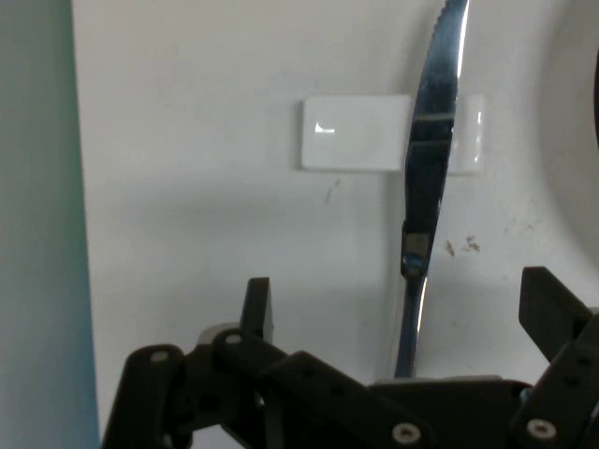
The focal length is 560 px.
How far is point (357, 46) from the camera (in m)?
0.25
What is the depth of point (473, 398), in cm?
10.9
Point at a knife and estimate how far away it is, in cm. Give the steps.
Pixel: (430, 179)
Edge pixels: (404, 184), (443, 190)
Apparent size = sqrt((443 - 404)**2 + (190 - 184)**2) = 39 px
True size ~ 1.6 cm
Depth = focal length * true size / apparent size = 560 * 1.6 / 39 = 23.0 cm
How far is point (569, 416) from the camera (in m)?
0.10
